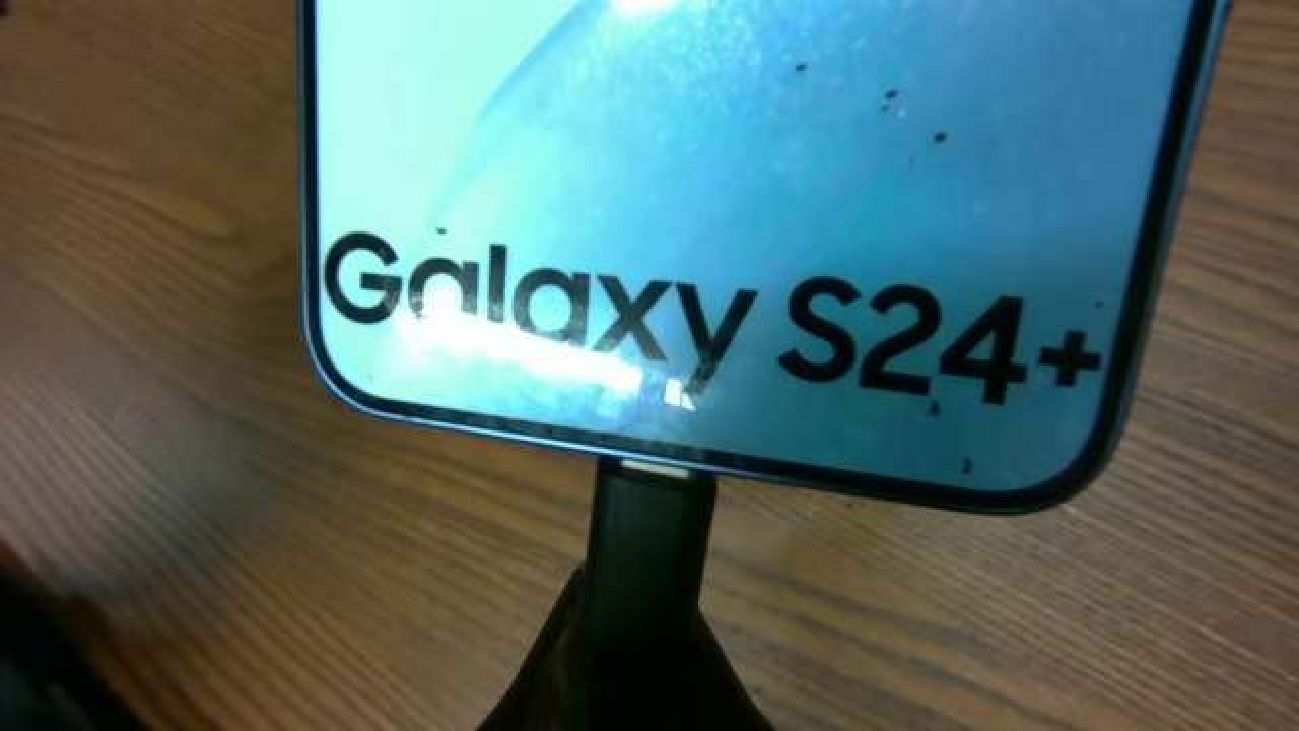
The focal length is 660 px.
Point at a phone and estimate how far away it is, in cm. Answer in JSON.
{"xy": [733, 236], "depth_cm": 5.4}
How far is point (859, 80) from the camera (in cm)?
5.0
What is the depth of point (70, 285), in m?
0.356
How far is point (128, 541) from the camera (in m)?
0.304
